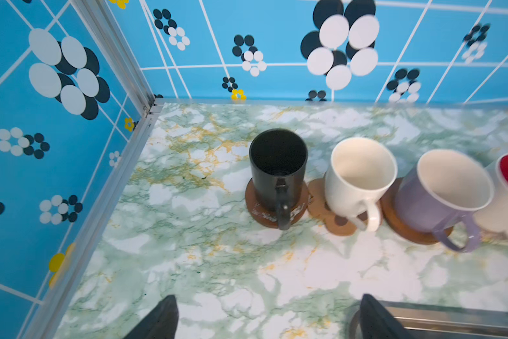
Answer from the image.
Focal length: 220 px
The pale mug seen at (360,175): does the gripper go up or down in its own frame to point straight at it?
down
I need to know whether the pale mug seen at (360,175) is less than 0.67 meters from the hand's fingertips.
yes
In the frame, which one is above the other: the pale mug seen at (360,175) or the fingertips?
the pale mug seen at (360,175)
